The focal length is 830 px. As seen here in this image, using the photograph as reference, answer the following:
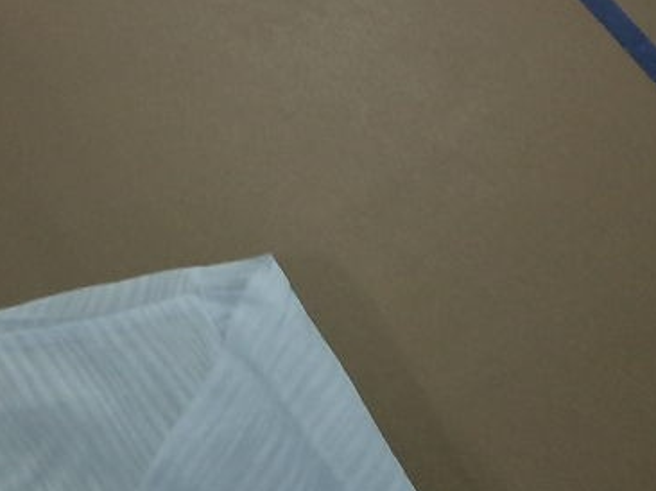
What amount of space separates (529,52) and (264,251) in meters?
0.13

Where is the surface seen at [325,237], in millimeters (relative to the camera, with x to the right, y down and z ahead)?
(-1, -3, 313)

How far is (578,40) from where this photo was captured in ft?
1.06

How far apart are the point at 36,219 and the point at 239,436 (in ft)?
0.40

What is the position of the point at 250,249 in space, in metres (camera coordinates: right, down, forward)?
(-0.030, 0.002, 0.315)

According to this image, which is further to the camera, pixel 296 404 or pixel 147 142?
pixel 147 142

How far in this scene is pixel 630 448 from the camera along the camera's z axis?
0.28 metres

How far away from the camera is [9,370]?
31.4 cm

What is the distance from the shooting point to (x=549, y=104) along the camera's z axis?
31.7 centimetres

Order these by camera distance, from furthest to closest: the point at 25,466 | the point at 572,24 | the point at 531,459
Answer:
the point at 572,24 → the point at 25,466 → the point at 531,459

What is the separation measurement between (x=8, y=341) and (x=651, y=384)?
0.765 ft

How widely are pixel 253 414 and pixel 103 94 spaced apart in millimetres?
151

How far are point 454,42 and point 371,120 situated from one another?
4.7 cm

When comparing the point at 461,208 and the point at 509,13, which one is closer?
the point at 461,208

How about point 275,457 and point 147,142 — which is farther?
point 147,142

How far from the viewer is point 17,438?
30.6 cm

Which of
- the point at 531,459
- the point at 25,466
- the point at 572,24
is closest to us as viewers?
the point at 531,459

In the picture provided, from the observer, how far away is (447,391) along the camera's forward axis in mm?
291

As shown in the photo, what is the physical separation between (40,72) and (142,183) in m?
0.07

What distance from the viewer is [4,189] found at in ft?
1.11

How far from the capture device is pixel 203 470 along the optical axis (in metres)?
0.29

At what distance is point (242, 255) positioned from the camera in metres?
0.32

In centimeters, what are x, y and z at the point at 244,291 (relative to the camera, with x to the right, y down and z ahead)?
(-3.0, 1.6, 30.1)
